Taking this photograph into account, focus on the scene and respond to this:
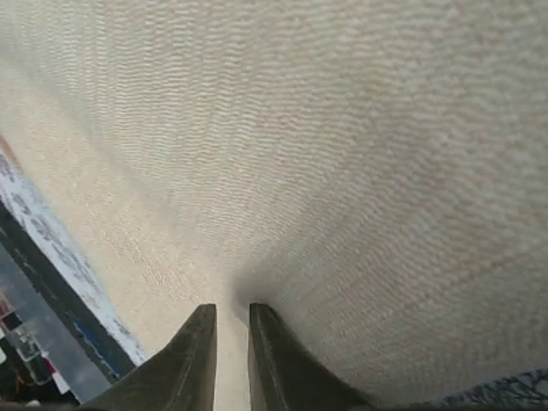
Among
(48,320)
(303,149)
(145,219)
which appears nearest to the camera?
(303,149)

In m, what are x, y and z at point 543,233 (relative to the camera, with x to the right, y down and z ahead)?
(0.038, 0.004, 0.077)

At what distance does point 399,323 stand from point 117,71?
0.317 feet

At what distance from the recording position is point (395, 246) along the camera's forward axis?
0.099 m

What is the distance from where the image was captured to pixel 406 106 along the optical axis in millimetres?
84

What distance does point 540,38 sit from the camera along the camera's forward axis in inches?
2.61

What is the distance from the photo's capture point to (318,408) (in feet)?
0.247

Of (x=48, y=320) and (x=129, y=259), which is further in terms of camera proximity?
(x=48, y=320)

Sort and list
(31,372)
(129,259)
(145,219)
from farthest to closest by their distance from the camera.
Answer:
(31,372)
(129,259)
(145,219)

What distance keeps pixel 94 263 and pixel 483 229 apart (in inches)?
7.59

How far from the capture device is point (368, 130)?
92 millimetres

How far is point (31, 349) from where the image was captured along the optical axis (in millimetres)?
938

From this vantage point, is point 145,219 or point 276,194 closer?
point 276,194

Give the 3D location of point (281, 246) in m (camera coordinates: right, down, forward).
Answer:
(0.002, 0.010, 0.127)

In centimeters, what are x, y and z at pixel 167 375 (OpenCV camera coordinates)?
(-1.8, 2.9, 8.9)

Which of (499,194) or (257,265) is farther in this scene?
(257,265)

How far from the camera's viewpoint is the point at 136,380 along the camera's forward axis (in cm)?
8.7

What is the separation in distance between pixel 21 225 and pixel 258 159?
31.6 cm

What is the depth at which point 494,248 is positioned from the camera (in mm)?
84

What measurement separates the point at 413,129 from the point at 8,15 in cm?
14.6

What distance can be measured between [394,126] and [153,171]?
0.090m

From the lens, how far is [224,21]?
105 millimetres

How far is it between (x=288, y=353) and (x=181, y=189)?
6.7 cm
